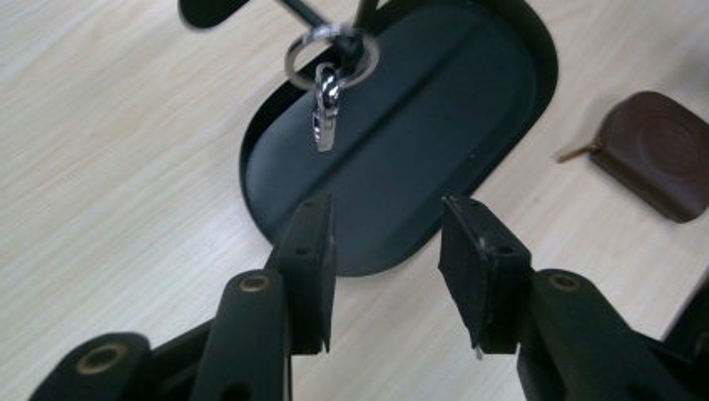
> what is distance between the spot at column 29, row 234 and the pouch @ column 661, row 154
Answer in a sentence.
Taking depth into account, the spot at column 29, row 234 and the pouch @ column 661, row 154 are 48.3 cm apart.
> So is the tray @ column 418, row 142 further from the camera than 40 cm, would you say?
No.
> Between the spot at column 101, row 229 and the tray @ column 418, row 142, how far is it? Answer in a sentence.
The direct distance between the tray @ column 418, row 142 and the spot at column 101, row 229 works out to 24.3 cm.
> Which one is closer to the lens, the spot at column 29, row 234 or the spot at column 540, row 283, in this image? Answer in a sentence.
Comparing how far the spot at column 29, row 234 and the spot at column 540, row 283 are from the camera, the nearer is the spot at column 540, row 283.
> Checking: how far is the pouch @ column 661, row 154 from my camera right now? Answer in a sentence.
The pouch @ column 661, row 154 lies at roughly 30.1 cm from the camera.
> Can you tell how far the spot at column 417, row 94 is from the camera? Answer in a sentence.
The spot at column 417, row 94 lies at roughly 30.6 cm from the camera.
